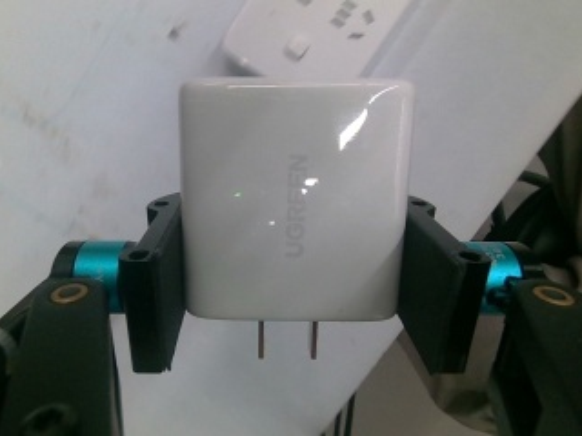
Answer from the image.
In a y-up frame laid over the photo, is the y component of the offset vector from the white power strip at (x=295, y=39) toward the white charger block at (x=295, y=148) negative or positive? negative
Would the white power strip need a longer hook than the white charger block at (x=295, y=148) to pull it in to the camera? yes
Suppose the white power strip and the white charger block at (x=295, y=148) traded spots. Would the white power strip then be nearer the camera than the white charger block at (x=295, y=148)? yes
